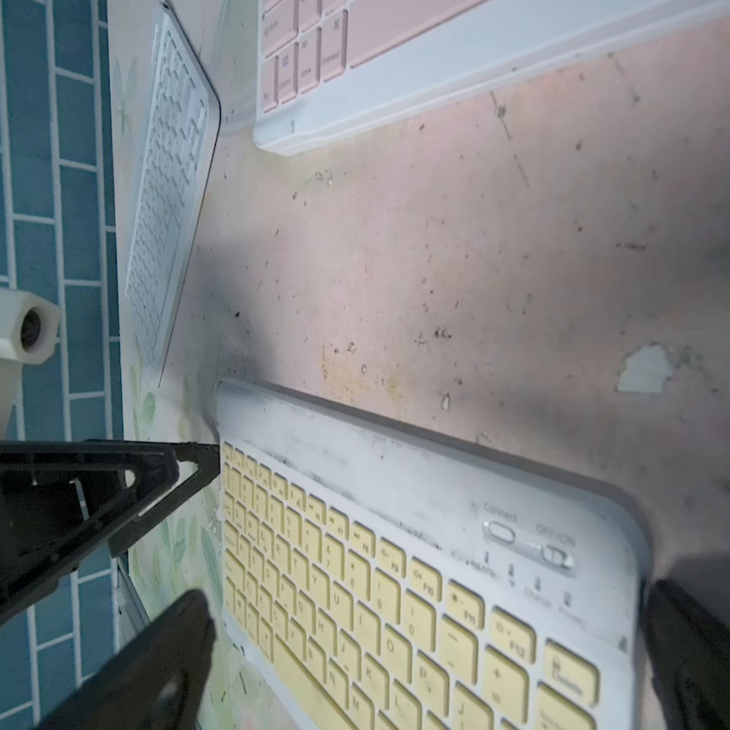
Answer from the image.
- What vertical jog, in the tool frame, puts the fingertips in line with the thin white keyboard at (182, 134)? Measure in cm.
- Go 7.7 centimetres up.
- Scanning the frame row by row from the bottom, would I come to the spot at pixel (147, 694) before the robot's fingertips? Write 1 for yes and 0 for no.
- 1.
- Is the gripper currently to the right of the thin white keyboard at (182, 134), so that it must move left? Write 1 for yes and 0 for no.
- 1
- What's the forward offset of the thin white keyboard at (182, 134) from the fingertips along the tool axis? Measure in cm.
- It's 27.6 centimetres.
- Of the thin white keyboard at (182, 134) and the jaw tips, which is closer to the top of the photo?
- The thin white keyboard at (182, 134) is nearer the top of the photo than the jaw tips.
